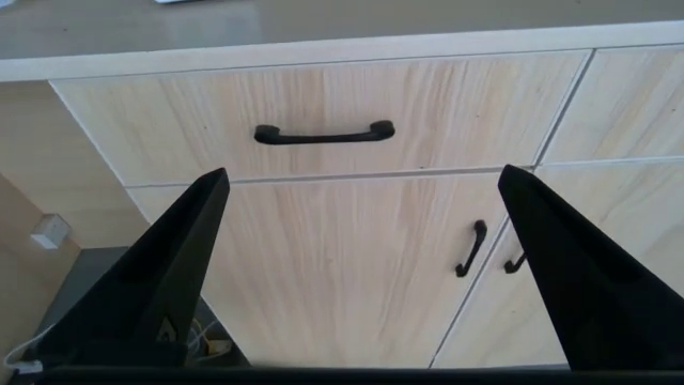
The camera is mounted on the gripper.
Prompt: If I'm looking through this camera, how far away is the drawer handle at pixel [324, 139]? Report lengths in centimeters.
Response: It's about 32.6 cm away.

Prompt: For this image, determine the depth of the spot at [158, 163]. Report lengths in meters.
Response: 0.350 m or so.

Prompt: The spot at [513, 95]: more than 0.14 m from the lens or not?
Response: yes

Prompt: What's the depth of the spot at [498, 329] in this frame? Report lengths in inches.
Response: 31.9 in, roughly.

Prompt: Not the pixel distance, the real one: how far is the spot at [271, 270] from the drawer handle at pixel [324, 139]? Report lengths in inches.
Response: ~10.9 in

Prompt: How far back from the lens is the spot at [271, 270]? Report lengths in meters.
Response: About 0.530 m from the camera.

